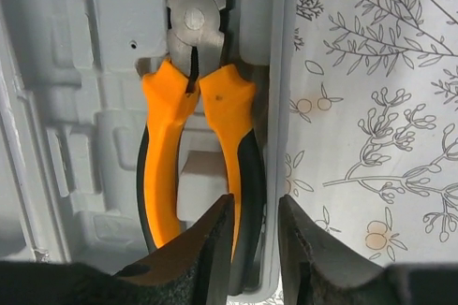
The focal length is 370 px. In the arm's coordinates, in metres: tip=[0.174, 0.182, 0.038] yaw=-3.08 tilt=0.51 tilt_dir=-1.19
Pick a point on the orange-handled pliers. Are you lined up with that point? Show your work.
Orange-handled pliers: pixel (190, 73)
Going straight down, the gripper lands at: (258, 194)
Gap right in the image ≈ -0.027 m
Gap up in the image ≈ 0.050 m
Image right, in the arm's axes = (cos(yaw), sin(yaw)) = (cos(-3.08), sin(-3.08)) = (-0.998, -0.062)
Image up, in the arm's axes = (-sin(yaw), cos(yaw)) = (0.062, -0.998)
Move = gap right · image right + gap up · image up = -0.027 · (-0.998, -0.062) + 0.050 · (0.062, -0.998) = (0.030, -0.048) m
New position = tip + move = (0.174, 0.182) + (0.030, -0.048) = (0.204, 0.134) m
Length of the move = √(0.030² + (-0.048)²) = 0.057 m
Lined up (within 0.02 m)? 0.057 ≥ 0.02, so no
